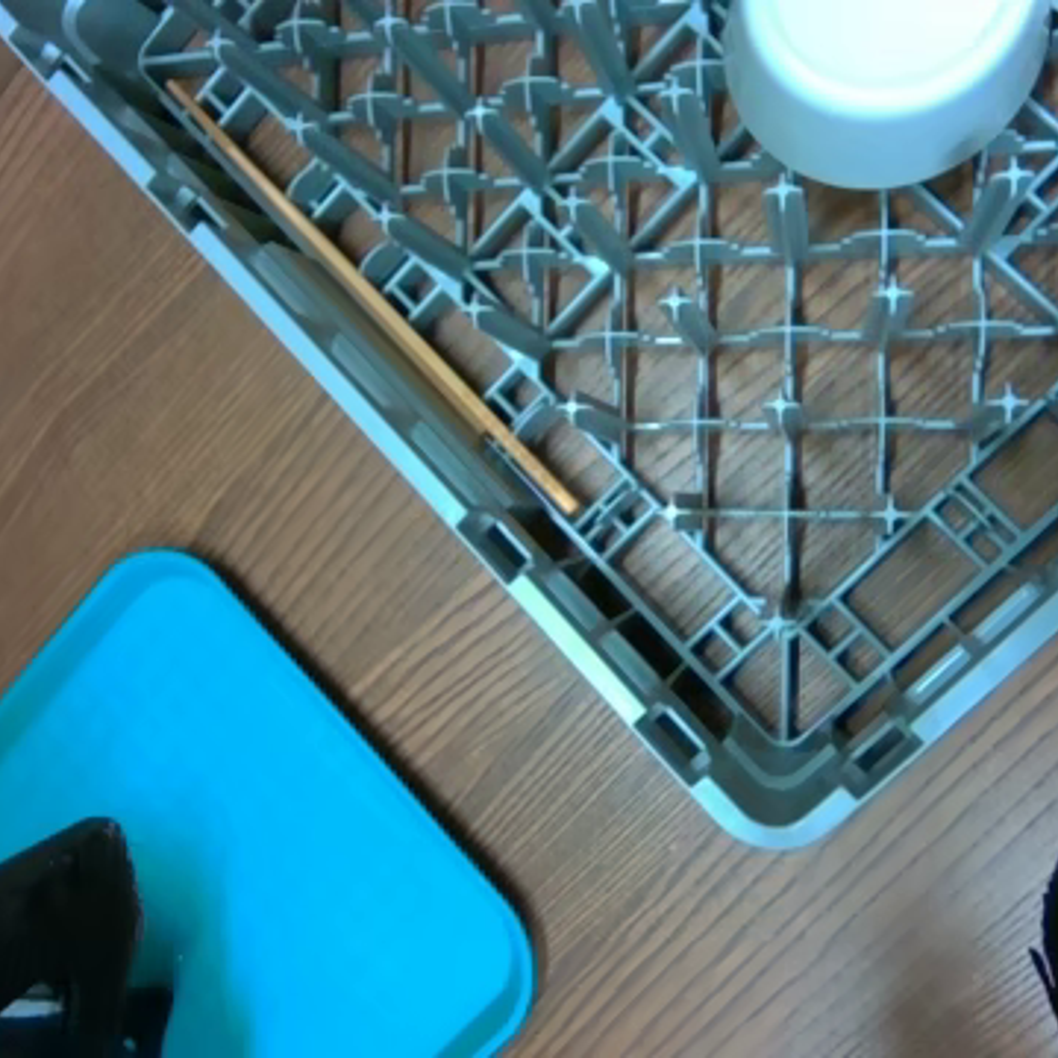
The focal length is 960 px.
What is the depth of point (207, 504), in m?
0.488
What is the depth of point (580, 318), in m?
0.427
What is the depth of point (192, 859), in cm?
49.2
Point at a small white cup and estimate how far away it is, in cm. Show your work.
Position in the image: (880, 86)
Endpoints: (733, 94), (1027, 94)
Size in the image = 1027 - 733 = 294 px
Physical size ≈ 10.2 cm
Depth = focal length · physical size / size in the image = 960 · 10.2 / 294 = 33.3 cm
